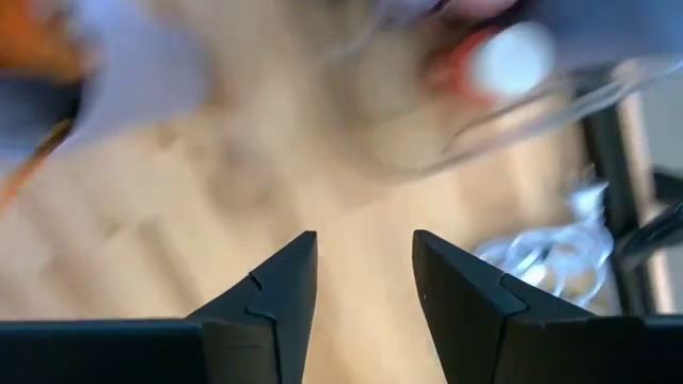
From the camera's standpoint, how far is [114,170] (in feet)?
0.83

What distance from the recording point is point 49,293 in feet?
0.92

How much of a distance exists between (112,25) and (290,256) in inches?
9.27

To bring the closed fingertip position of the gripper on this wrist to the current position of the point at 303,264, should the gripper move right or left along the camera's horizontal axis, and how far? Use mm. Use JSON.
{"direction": "left", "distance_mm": 19}

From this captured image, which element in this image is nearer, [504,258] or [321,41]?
[321,41]

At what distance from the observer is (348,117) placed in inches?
9.76

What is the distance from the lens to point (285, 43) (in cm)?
23.4

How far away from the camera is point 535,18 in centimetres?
15.1

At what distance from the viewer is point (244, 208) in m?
0.26

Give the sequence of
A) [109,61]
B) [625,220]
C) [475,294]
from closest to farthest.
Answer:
[475,294] < [109,61] < [625,220]

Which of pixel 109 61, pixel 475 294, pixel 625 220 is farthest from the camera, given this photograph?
pixel 625 220

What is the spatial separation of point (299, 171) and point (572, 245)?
20.8 cm

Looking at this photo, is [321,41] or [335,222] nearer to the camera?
[321,41]

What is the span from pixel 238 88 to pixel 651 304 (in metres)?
0.36

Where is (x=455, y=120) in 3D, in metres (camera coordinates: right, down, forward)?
(0.083, -0.051, 0.249)

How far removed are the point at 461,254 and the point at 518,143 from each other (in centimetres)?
20.2

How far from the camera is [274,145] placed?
0.827 feet

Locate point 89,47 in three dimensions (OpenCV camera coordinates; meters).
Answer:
(-0.167, -0.096, 0.230)

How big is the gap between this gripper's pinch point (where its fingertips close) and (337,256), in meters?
0.17

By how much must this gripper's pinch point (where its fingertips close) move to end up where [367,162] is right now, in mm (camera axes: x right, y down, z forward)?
(10, -39, 148)

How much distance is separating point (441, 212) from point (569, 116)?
0.12 metres

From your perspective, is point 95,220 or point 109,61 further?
point 95,220

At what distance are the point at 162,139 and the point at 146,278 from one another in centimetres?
11.6

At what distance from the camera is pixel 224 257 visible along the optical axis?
10.80 inches

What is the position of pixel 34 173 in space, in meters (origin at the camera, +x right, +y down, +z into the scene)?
(-0.226, -0.013, 0.254)

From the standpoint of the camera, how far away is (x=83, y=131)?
246 millimetres

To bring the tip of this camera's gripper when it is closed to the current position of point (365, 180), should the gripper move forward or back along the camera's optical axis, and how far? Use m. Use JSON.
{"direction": "forward", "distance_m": 0.151}
